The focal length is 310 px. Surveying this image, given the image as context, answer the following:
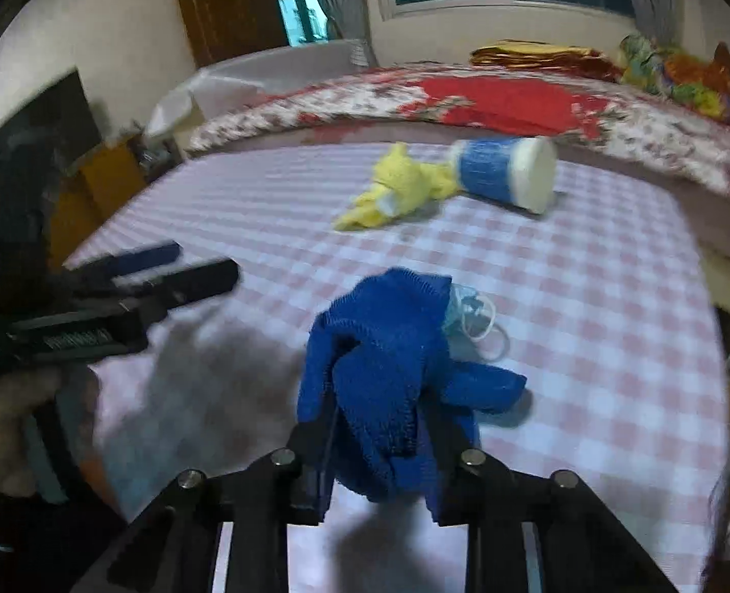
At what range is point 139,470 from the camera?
141 mm

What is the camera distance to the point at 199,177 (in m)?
0.625

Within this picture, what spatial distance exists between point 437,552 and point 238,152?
84.7 centimetres

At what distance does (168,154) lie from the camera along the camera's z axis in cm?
161.2

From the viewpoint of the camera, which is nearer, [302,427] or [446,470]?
[446,470]

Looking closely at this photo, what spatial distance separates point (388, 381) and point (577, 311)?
0.131m

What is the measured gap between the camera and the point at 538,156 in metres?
0.205

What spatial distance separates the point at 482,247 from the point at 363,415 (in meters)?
0.166

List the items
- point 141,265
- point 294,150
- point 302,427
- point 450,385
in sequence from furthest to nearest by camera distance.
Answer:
point 294,150 > point 141,265 > point 450,385 > point 302,427

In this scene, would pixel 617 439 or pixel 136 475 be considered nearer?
pixel 617 439

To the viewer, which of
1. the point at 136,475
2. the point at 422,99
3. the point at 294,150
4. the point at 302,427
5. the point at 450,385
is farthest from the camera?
the point at 294,150

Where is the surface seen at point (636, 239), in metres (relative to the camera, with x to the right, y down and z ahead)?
(0.226, -0.053, 0.185)

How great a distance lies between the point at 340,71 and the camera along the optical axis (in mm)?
1390

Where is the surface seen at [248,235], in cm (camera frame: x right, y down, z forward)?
(-13.0, -6.9, 32.9)

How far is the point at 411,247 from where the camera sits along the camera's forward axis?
0.785ft

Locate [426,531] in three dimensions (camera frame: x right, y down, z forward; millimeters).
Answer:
(24, 93, 97)

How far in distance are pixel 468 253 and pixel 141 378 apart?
27.8cm

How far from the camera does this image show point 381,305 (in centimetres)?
13.1

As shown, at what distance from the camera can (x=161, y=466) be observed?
14.2cm

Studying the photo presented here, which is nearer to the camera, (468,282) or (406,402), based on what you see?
(406,402)

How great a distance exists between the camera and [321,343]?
0.120 metres

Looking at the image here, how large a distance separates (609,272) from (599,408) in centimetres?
11.0

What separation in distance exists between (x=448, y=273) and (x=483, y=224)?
0.229 ft
